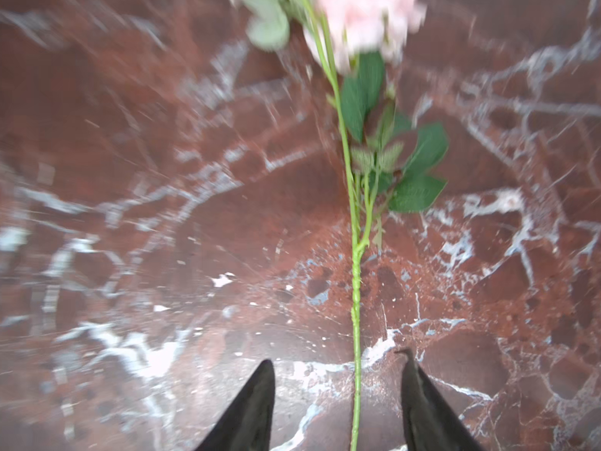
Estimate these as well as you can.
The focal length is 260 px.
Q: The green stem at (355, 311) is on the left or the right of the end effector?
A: Right!
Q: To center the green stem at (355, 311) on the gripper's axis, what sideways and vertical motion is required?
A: Go 1.4 centimetres to the right and 6.2 centimetres down.
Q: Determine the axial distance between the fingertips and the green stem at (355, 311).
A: About 9.3 centimetres, forward only.
